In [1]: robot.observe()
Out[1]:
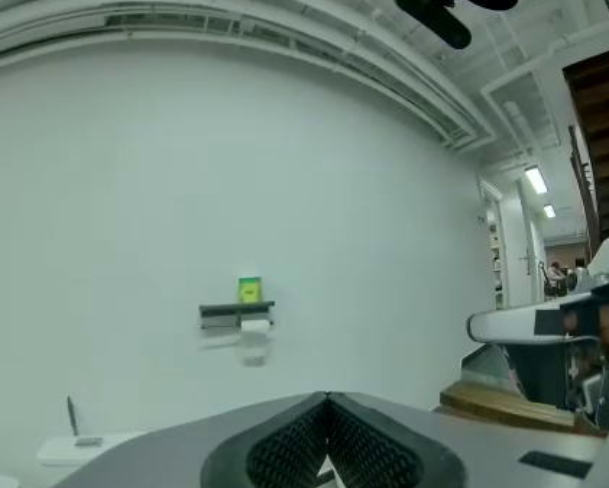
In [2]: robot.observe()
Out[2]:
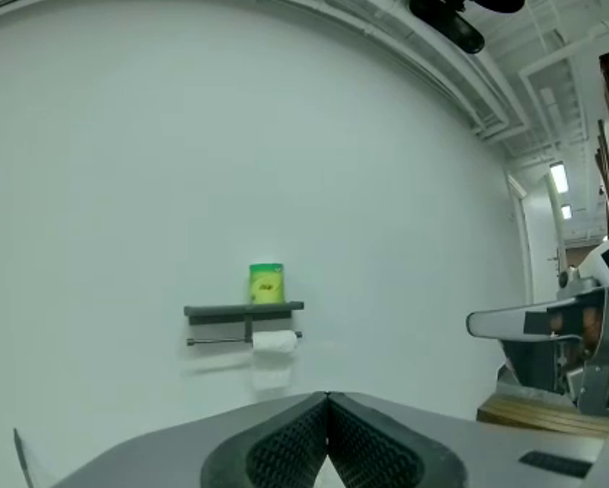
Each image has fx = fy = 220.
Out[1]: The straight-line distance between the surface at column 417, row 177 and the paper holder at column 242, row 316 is 63.8 inches.
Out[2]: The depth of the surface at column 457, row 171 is 50.5 inches.
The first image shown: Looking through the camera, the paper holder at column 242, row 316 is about 34.5 inches away.
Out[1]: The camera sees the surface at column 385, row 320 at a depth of 46.9 inches.
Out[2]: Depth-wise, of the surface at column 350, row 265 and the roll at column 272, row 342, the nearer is the roll at column 272, row 342.
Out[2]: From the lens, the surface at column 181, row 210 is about 22.2 inches away.
